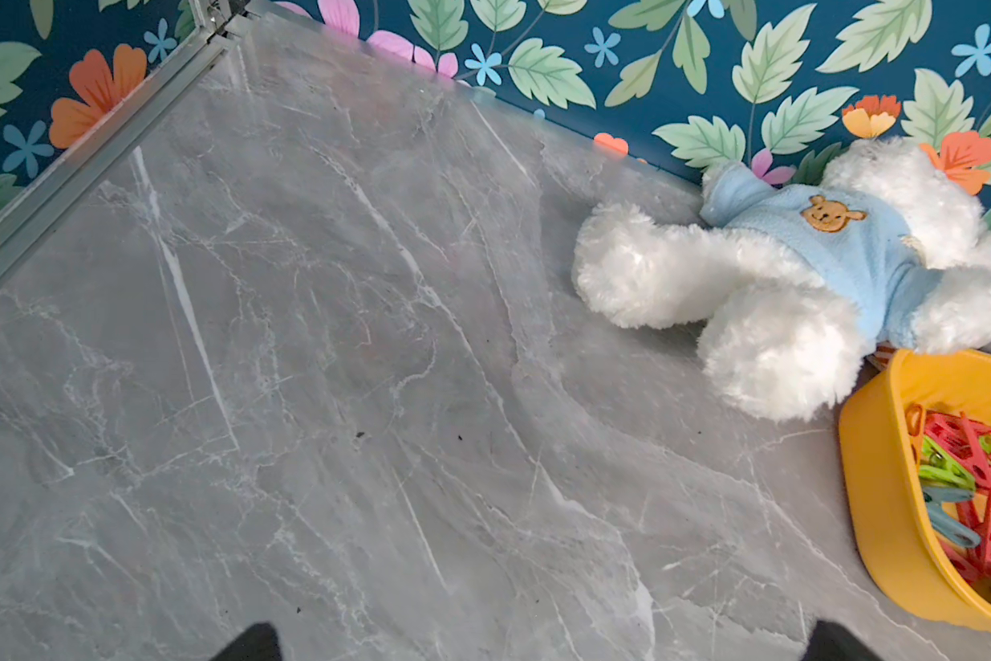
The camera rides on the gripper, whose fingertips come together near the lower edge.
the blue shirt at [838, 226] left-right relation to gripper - Right
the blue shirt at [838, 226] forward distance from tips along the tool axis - 26.9 cm
